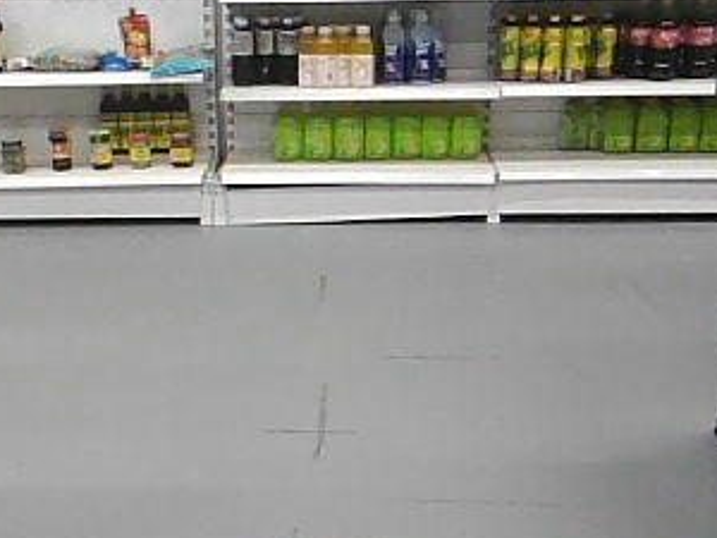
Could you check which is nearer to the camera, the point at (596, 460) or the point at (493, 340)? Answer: point at (596, 460)
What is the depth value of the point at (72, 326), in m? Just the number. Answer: 2.96
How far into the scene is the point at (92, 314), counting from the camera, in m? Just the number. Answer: 3.05
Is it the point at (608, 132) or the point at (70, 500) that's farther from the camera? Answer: point at (608, 132)
